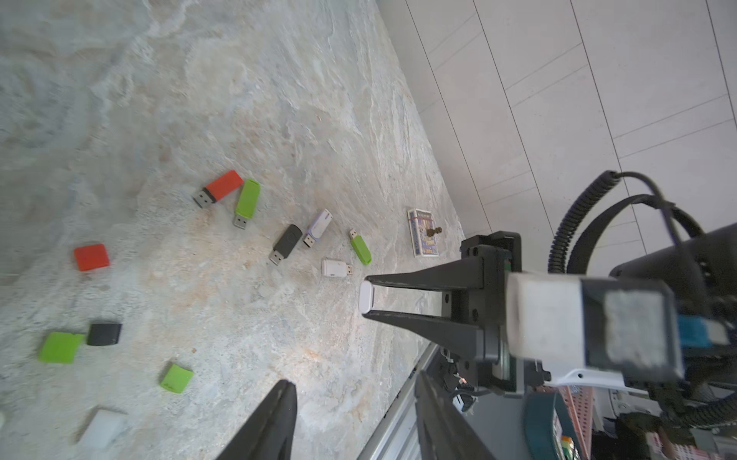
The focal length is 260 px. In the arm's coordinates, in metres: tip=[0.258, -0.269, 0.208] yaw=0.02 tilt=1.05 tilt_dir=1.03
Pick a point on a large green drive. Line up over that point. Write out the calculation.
Large green drive: pixel (247, 201)
Going straight down, the gripper lands at: (212, 362)
Offset right in the picture ≈ 0.005 m
Offset up in the picture ≈ 0.150 m
Picture right, in the arm's axes = (cos(yaw), sin(yaw)) = (cos(0.02), sin(0.02)) = (1.000, 0.020)
Picture up, in the arm's axes = (-sin(yaw), cos(yaw)) = (-0.020, 1.000)
Move = offset right · picture right + offset up · picture up = 0.005 · (1.000, 0.020) + 0.150 · (-0.020, 1.000) = (0.002, 0.150) m
Target = tip + move = (0.258, -0.269) + (0.002, 0.150) = (0.260, -0.119) m
Length of the move = √(0.002² + 0.150²) = 0.150 m
Lined up before moving (within 0.02 m)? 0.150 ≥ 0.02, so no
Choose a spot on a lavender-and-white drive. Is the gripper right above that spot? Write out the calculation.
Lavender-and-white drive: pixel (318, 226)
Going straight down, the gripper lands at: (212, 362)
Offset right in the picture ≈ 0.098 m
Offset up in the picture ≈ 0.148 m
Picture right, in the arm's axes = (cos(yaw), sin(yaw)) = (cos(0.02), sin(0.02)) = (1.000, 0.020)
Picture up, in the arm's axes = (-sin(yaw), cos(yaw)) = (-0.020, 1.000)
Move = offset right · picture right + offset up · picture up = 0.098 · (1.000, 0.020) + 0.148 · (-0.020, 1.000) = (0.095, 0.150) m
Target = tip + move = (0.258, -0.269) + (0.095, 0.150) = (0.353, -0.119) m
Length of the move = √(0.095² + 0.150²) = 0.178 m
Lined up (within 0.02 m)? 0.178 ≥ 0.02, so no
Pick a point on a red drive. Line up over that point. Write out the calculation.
Red drive: pixel (218, 188)
Going straight down, the gripper lands at: (212, 362)
Offset right in the picture ≈ -0.024 m (measured in the arm's xy plane; from this camera angle, the point appears right of the landing spot)
Offset up in the picture ≈ 0.153 m
Picture right, in the arm's axes = (cos(yaw), sin(yaw)) = (cos(0.02), sin(0.02)) = (1.000, 0.020)
Picture up, in the arm's axes = (-sin(yaw), cos(yaw)) = (-0.020, 1.000)
Move = offset right · picture right + offset up · picture up = -0.024 · (1.000, 0.020) + 0.153 · (-0.020, 1.000) = (-0.027, 0.153) m
Target = tip + move = (0.258, -0.269) + (-0.027, 0.153) = (0.231, -0.116) m
Length of the move = √((-0.027)² + 0.153²) = 0.155 m
Lined up before moving (within 0.02 m)? 0.155 ≥ 0.02, so no
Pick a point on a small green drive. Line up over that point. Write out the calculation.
Small green drive: pixel (361, 250)
Going straight down, the gripper lands at: (212, 362)
Offset right in the picture ≈ 0.174 m
Offset up in the picture ≈ 0.134 m
Picture right, in the arm's axes = (cos(yaw), sin(yaw)) = (cos(0.02), sin(0.02)) = (1.000, 0.020)
Picture up, in the arm's axes = (-sin(yaw), cos(yaw)) = (-0.020, 1.000)
Move = offset right · picture right + offset up · picture up = 0.174 · (1.000, 0.020) + 0.134 · (-0.020, 1.000) = (0.171, 0.137) m
Target = tip + move = (0.258, -0.269) + (0.171, 0.137) = (0.429, -0.132) m
Length of the move = √(0.171² + 0.137²) = 0.219 m
Lined up before moving (within 0.02 m)? 0.219 ≥ 0.02, so no
